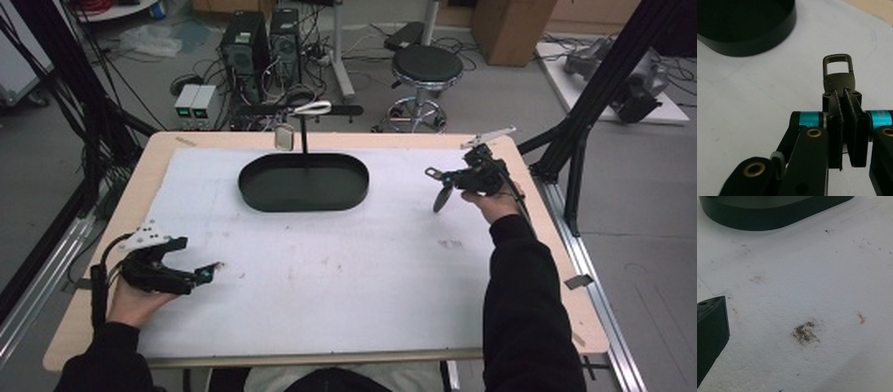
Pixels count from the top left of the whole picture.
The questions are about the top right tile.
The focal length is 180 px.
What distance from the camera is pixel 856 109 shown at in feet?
0.272

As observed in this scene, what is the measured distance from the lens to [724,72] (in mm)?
253

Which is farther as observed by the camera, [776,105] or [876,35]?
[876,35]

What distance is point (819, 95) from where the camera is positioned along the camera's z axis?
8.66 inches

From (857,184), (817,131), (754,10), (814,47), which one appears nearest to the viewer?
(817,131)

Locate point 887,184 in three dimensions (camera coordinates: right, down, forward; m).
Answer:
(0.034, 0.032, 0.062)

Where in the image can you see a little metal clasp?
(838, 77)

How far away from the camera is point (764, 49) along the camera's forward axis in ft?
0.839

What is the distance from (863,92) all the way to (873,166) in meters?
0.157

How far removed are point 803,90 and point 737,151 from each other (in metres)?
0.101

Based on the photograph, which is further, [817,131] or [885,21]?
[885,21]

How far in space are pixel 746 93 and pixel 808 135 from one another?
0.177 metres

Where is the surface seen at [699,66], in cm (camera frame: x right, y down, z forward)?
(-12.7, -4.3, 26.2)

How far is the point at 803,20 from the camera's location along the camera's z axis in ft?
0.918

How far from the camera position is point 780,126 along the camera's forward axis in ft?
0.689

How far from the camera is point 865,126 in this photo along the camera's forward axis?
0.075 metres

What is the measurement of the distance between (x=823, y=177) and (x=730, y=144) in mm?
180

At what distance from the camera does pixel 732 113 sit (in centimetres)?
22.5
